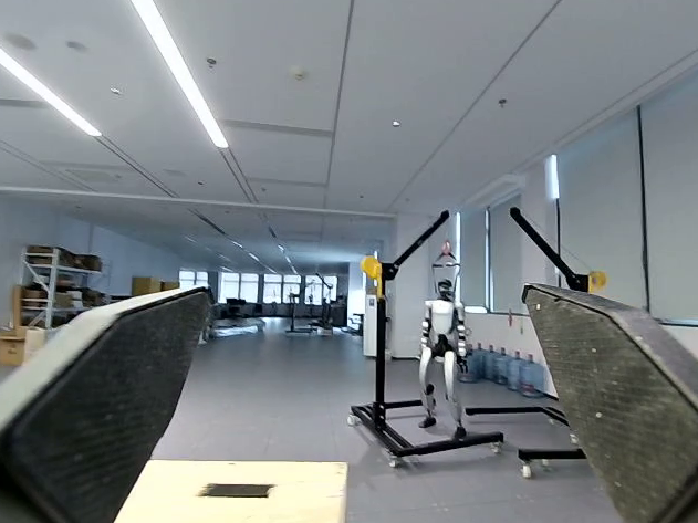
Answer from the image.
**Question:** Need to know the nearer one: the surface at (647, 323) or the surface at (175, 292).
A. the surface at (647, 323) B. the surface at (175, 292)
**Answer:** A

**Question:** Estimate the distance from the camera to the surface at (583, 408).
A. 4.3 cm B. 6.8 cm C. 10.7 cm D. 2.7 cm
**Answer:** B

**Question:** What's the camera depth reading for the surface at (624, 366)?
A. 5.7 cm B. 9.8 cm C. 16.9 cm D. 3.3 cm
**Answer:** A

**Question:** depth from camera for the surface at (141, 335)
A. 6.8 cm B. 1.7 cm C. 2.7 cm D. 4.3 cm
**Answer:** A

